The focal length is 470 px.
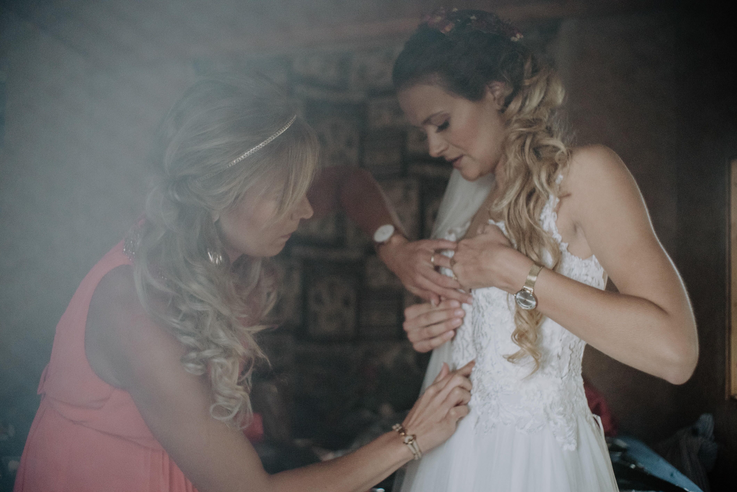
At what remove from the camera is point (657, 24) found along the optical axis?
2.23 meters

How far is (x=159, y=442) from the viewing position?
94cm

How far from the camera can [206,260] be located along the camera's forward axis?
3.31 ft

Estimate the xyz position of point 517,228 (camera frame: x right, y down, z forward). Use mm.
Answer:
(341, -40, 1083)

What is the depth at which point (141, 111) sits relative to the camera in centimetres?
107

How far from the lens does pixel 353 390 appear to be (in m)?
2.94

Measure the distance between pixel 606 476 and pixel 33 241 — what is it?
4.17 ft

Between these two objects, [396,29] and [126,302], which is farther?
[396,29]

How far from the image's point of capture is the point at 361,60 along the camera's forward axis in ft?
10.4

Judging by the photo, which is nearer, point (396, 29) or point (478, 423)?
point (478, 423)

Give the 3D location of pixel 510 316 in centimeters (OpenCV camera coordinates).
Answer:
(34, 17, 112)

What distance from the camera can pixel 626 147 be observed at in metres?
2.12

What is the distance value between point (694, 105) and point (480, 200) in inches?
41.3

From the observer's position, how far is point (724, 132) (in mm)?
1654

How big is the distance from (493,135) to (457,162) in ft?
0.42

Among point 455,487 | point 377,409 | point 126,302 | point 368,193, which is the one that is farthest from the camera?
point 377,409

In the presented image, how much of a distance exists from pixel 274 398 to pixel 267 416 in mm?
123

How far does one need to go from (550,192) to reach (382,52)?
2384 mm

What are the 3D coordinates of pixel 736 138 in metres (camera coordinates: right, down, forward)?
(1.26, -0.37, 1.62)

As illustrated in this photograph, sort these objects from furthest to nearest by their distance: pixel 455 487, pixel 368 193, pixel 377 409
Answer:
1. pixel 377 409
2. pixel 368 193
3. pixel 455 487

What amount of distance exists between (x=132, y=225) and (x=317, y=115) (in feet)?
7.86

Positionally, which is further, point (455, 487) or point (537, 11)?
point (537, 11)

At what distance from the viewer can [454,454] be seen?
44.8 inches
